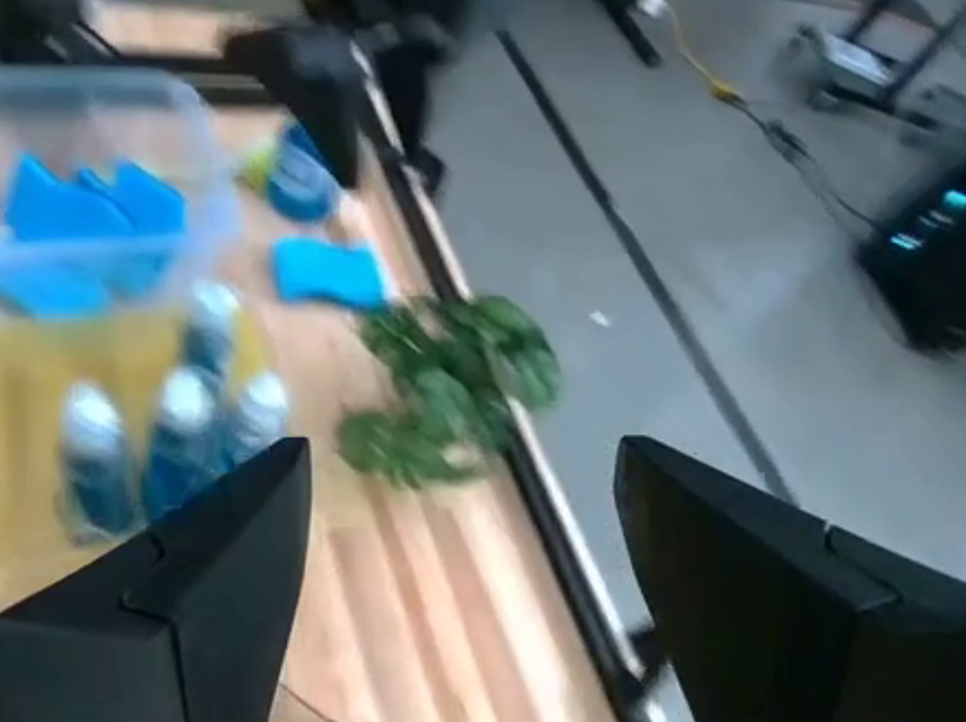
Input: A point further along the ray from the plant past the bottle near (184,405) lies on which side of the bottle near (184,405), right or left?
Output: Left.
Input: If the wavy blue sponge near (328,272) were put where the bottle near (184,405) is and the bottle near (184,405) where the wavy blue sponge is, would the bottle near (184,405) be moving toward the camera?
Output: No.
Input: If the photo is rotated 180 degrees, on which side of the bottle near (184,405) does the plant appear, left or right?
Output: Left.
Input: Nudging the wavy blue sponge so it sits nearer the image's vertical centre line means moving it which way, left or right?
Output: Right.
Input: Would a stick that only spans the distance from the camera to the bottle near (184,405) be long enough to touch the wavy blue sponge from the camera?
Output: No.
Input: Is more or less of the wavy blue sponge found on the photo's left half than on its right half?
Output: More.
